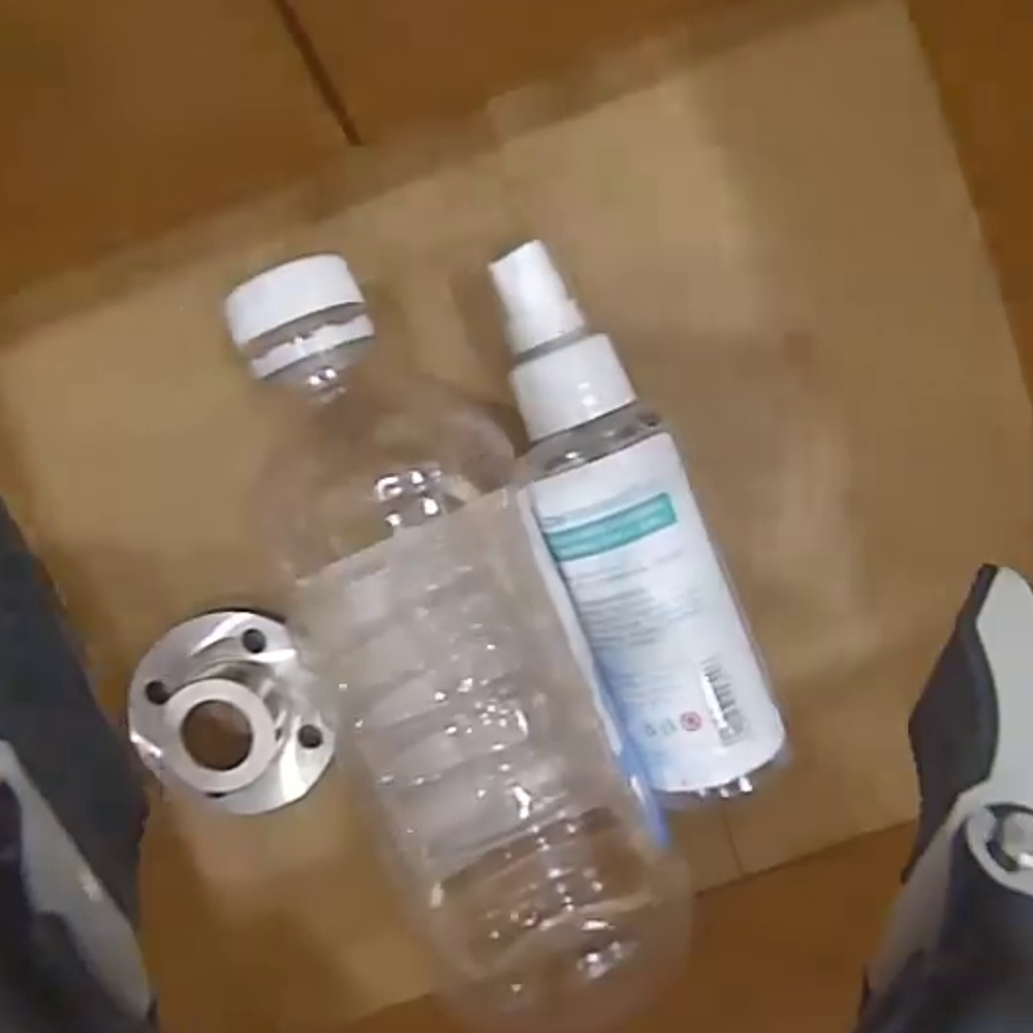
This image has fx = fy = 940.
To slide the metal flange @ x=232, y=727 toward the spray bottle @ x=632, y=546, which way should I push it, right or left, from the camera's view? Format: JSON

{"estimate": "right"}

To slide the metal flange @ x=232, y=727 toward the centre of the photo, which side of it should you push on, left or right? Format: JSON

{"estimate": "left"}

